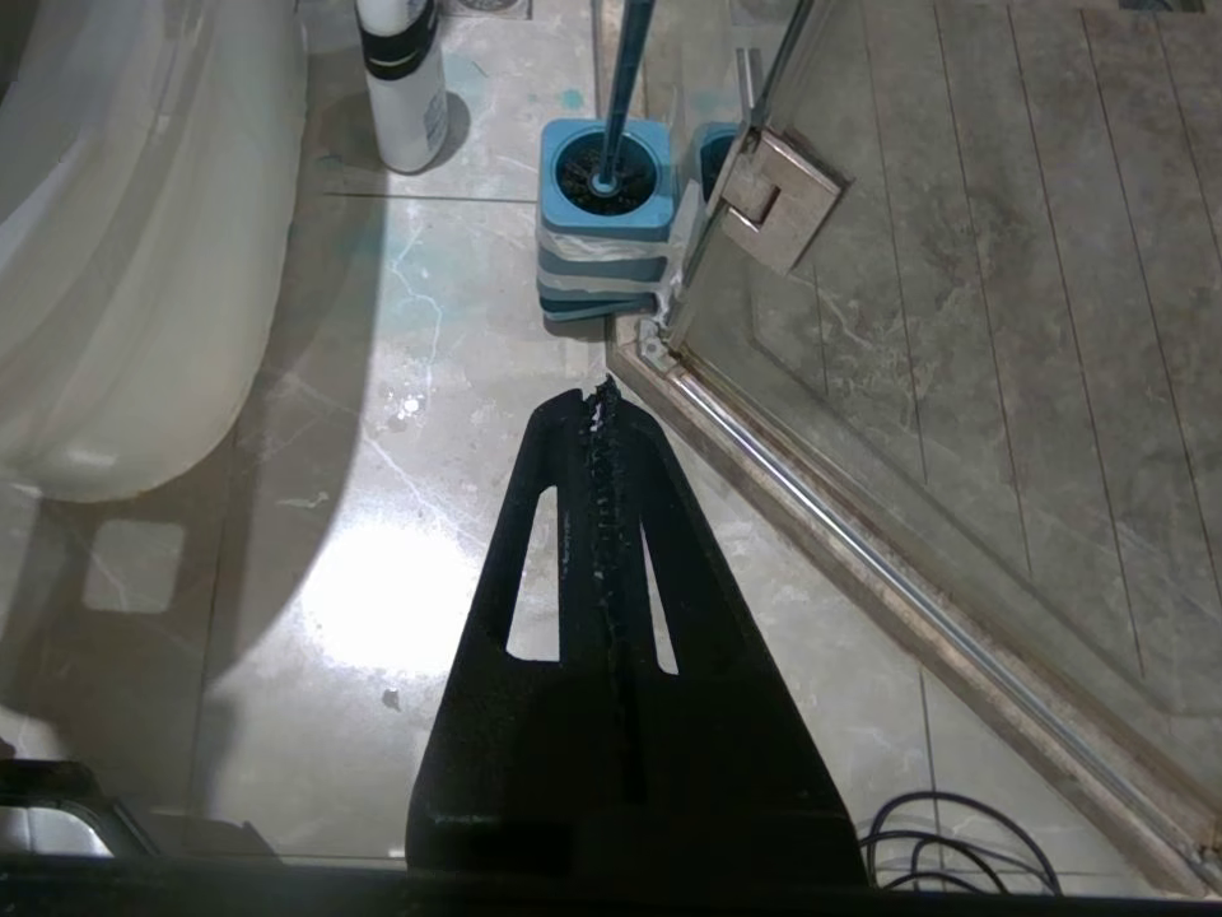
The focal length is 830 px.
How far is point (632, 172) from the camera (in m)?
0.629
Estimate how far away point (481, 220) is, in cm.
79.4
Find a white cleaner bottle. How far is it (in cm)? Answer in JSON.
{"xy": [424, 116], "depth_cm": 75.2}
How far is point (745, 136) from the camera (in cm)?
45.8
